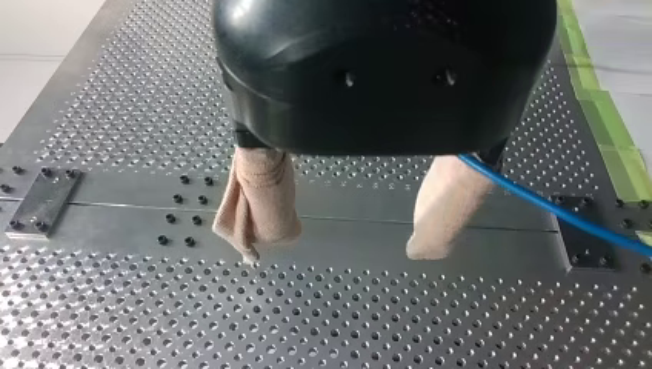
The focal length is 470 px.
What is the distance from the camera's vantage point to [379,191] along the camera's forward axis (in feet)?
1.898

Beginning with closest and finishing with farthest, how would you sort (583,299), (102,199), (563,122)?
(583,299) → (102,199) → (563,122)

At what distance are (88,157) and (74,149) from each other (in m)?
0.026

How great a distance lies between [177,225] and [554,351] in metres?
0.421

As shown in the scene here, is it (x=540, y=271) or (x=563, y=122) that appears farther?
(x=563, y=122)

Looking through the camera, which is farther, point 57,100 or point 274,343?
point 57,100

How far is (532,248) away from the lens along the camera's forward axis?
52.6cm

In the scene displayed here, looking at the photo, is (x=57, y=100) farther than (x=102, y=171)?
Yes

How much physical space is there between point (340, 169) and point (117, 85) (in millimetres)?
375

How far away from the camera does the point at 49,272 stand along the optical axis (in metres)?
0.503

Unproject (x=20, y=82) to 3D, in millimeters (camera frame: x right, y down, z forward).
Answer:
(-485, -183, 730)

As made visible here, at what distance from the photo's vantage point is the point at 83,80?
0.711 meters

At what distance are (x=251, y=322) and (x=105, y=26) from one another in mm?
617

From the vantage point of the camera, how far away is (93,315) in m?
0.473

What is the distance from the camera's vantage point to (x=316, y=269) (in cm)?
50.6

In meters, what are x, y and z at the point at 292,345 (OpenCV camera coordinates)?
(-0.037, 0.142, 0.453)

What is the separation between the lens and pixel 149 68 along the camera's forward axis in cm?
73.4

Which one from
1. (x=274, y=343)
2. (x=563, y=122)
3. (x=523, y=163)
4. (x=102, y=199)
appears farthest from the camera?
(x=563, y=122)

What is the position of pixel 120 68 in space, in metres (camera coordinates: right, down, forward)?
(-0.329, -0.204, 0.733)

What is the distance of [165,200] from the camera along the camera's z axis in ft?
1.861

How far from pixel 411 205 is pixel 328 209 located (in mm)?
101

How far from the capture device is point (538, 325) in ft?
1.541

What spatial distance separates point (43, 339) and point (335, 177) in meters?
0.357
